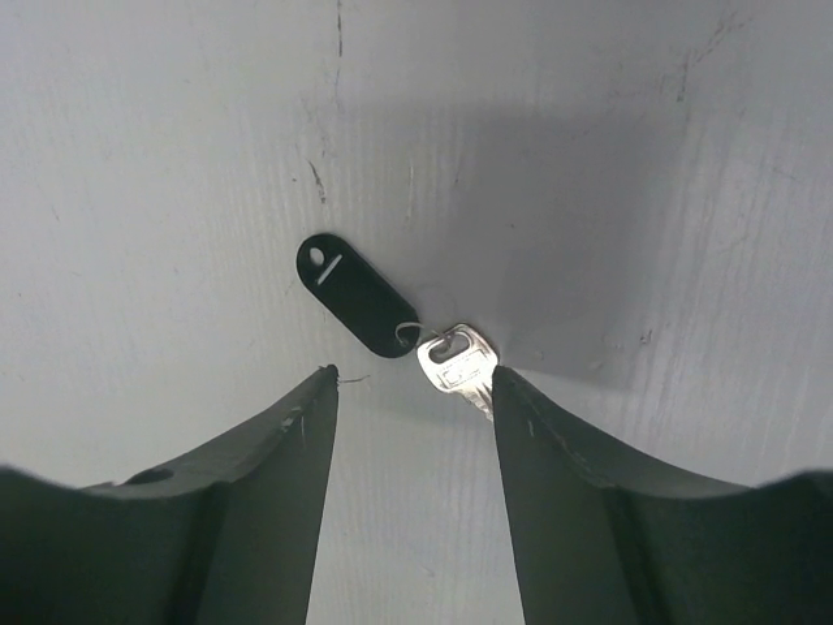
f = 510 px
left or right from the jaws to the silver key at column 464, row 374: right
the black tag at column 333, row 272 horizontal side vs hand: left
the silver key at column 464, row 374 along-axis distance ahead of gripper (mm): 10
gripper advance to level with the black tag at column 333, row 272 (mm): 36
